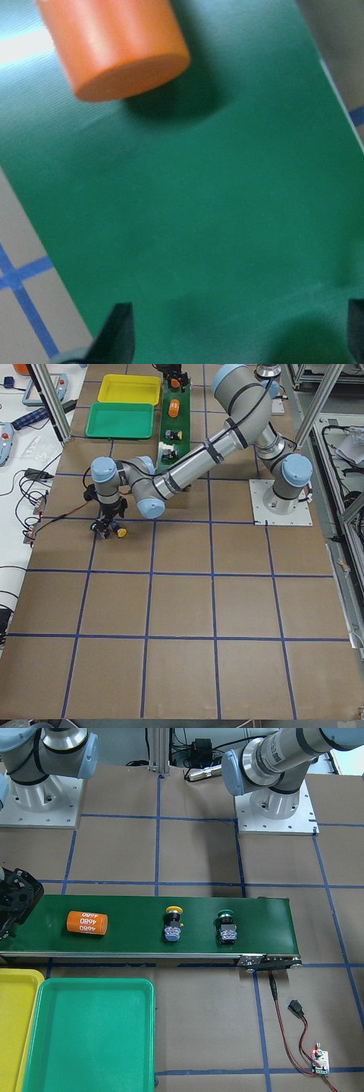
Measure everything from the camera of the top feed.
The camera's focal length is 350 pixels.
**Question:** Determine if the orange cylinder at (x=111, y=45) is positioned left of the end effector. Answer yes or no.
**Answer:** yes

